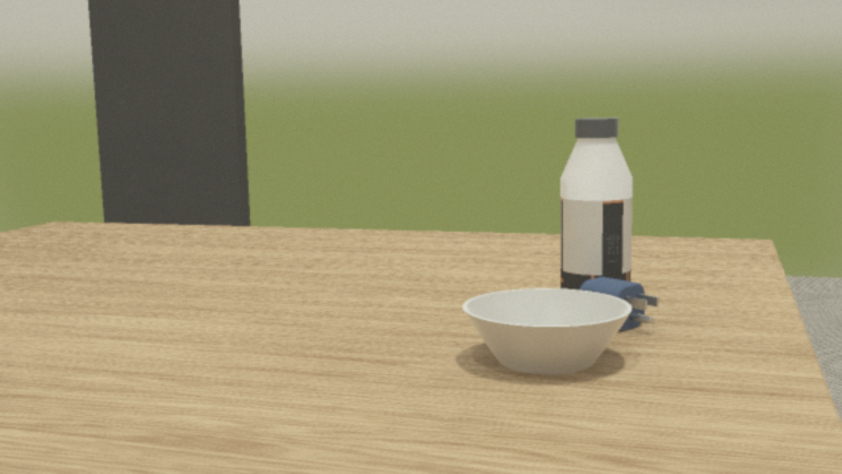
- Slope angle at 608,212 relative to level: 90°
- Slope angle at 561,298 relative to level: 60°
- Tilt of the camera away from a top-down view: 81°
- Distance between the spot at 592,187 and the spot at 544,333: 7 inches
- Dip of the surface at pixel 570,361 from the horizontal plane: 55°
